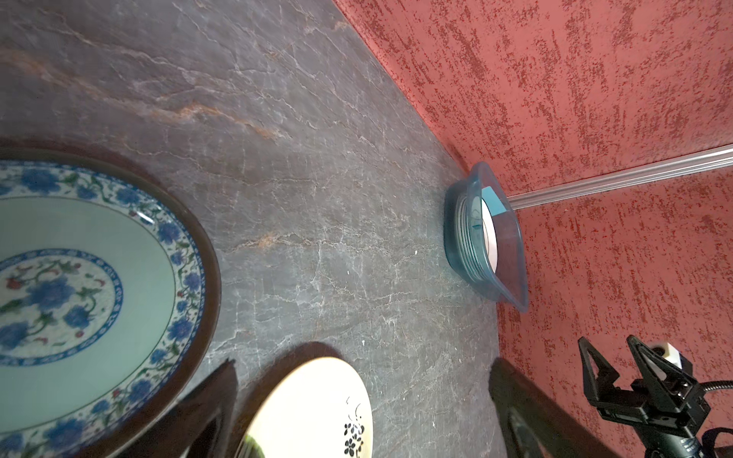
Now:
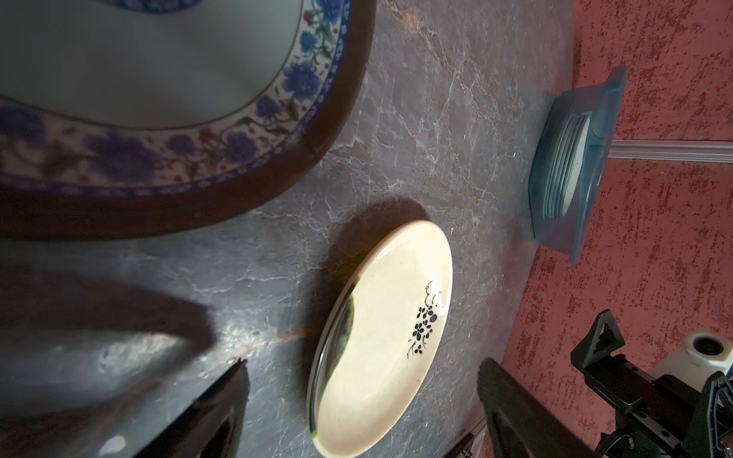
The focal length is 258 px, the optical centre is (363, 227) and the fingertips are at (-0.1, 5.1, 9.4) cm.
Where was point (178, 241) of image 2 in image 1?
out of view
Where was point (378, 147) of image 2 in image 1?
[260, 325]
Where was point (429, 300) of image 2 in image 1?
[352, 414]
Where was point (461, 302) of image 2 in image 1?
[406, 397]
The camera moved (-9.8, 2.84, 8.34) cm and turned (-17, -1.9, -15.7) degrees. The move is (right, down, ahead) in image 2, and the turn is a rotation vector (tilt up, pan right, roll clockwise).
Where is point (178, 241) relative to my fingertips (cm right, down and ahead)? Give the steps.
Same point in image 1: out of view, so can't triangulate
Depth by eye ≈ 8.6 cm
Right of the camera = (x − centre x) × depth / focal length = (178 − 363) × 8.6 / 258 = -6.2 cm
Down from the camera = (y − centre y) × depth / focal length = (241 − 227) × 8.6 / 258 = 0.5 cm
From the fingertips = (right, down, depth) − fingertips = (-6.2, 0.5, 8.6) − (-0.1, 5.1, 9.4) = (-6.1, -4.6, -0.8) cm
Between the fingers? no
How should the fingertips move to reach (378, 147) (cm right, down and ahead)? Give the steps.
Same point in image 1: (260, 325)
Lens distortion: small
Without the rotation = (260, 325) rotated by (17, 1.9, 15.7) degrees = (263, 217)
Shift in x = 263 − 378 = -115 px
Pixels from centre = 263 − 363 = -100 px
Depth = (focal length × move right − pixels from centre × move ahead) / shift = (258 × (-9.8) − (-100) × 8.34) / (-115) = (-2528.4 − (-834)) / (-115) = -1694.4 / (-115) = 14.7 cm
Right of the camera ≈ 0.9 cm
Down from the camera ≈ -4.3 cm
From the fingertips = (right, down, depth) − fingertips = (0.9, -4.3, 14.7) − (-0.1, 5.1, 9.4) = (1.0, -9.4, 5.3) cm
Between the fingers? no
